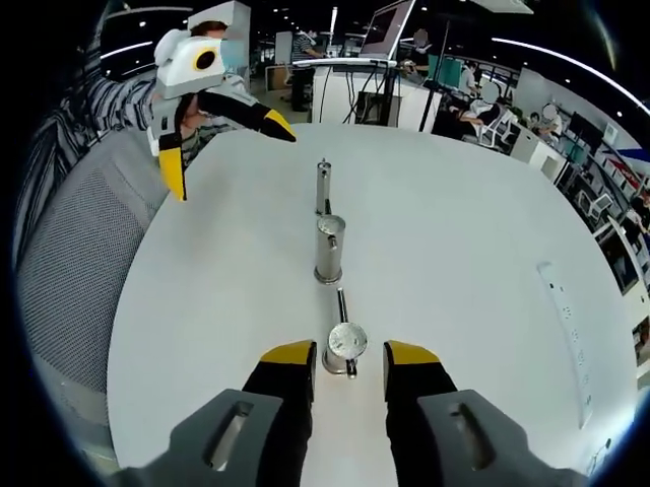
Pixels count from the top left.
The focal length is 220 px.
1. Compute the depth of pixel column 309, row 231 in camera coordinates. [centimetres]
About 22.9 centimetres from the camera.
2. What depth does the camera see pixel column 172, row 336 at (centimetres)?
Looks like 14.0 centimetres.
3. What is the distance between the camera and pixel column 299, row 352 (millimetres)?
Around 93 millimetres.
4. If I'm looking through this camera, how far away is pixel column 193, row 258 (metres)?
Pixel column 193, row 258 sits about 0.195 metres away.
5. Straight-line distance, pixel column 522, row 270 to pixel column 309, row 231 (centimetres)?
That's roughly 29.3 centimetres.
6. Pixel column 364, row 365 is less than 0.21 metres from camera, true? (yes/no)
yes
